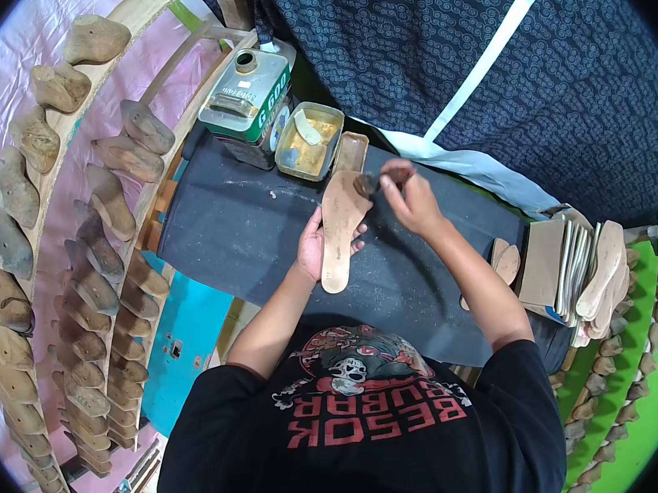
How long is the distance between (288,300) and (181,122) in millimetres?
409

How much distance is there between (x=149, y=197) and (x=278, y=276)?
333 mm

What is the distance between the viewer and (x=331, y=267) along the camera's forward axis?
1.532 feet

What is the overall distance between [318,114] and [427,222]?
383 mm

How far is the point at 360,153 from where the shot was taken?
57.2 cm

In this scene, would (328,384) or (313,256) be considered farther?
(313,256)

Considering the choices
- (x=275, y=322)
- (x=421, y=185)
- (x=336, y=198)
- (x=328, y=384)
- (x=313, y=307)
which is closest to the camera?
(x=328, y=384)

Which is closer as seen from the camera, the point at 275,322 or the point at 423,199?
the point at 423,199

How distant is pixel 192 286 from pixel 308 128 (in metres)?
0.66

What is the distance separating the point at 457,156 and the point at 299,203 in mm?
536

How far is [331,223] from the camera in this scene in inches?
18.29

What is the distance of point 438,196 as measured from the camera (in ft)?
1.92

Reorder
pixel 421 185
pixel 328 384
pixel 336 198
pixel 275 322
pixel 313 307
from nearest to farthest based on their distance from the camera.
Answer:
pixel 328 384 < pixel 421 185 < pixel 275 322 < pixel 336 198 < pixel 313 307

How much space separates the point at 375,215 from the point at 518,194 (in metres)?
0.65

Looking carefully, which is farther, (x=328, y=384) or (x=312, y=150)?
(x=312, y=150)

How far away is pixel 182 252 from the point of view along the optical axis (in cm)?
54.9

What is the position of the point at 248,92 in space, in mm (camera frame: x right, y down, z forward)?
(-130, -251, 342)

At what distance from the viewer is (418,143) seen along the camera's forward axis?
0.66m

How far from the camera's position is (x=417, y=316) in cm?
57.6

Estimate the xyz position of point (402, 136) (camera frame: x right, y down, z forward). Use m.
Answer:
(0.211, -0.314, 0.656)

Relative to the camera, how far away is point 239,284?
55.4 cm

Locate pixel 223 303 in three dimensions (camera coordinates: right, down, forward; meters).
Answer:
(-0.362, 0.197, 0.800)

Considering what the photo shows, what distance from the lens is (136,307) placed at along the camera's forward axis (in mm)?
488
